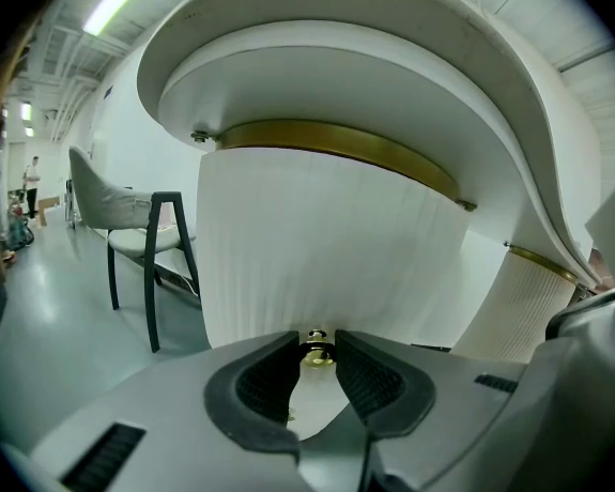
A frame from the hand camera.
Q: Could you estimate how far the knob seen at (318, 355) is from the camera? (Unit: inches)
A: Approximately 3.9 inches.
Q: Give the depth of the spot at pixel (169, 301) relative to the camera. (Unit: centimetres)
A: Approximately 84.2 centimetres.
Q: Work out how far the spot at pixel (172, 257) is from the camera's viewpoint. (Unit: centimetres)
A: Approximately 93.8 centimetres.
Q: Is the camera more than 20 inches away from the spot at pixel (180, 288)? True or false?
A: True.
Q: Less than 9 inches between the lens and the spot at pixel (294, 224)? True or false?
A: True.
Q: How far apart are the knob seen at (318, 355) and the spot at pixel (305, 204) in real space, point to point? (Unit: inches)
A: Approximately 4.1 inches.
